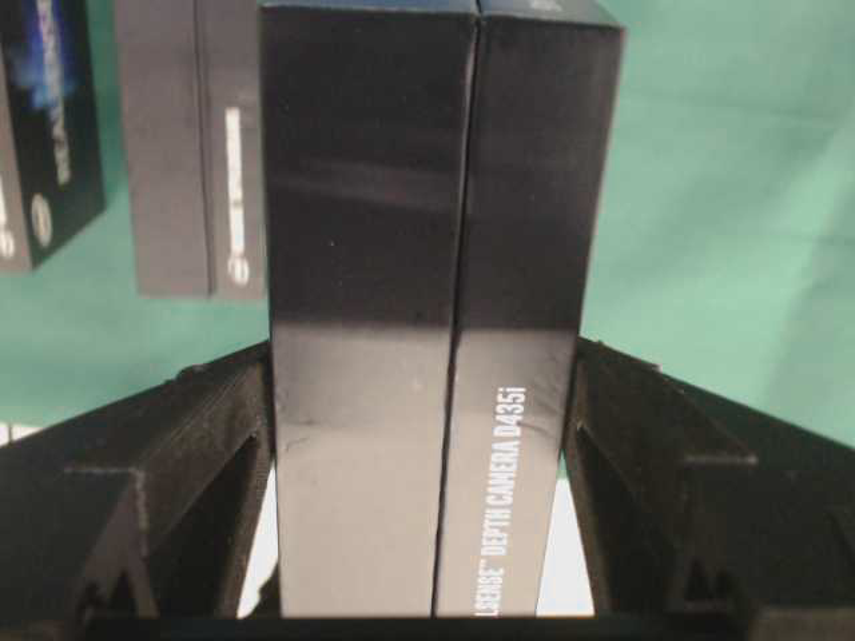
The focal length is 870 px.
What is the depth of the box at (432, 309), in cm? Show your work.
Physical size ≈ 4.9 cm
Endpoints: (270, 309), (581, 309)
Apparent size = 581 - 270 = 311 px
Depth = focal length * physical size / apparent size = 870 * 4.9 / 311 = 13.7 cm
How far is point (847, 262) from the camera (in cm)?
46.0
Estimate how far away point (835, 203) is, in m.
0.447
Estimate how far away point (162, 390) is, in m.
0.122
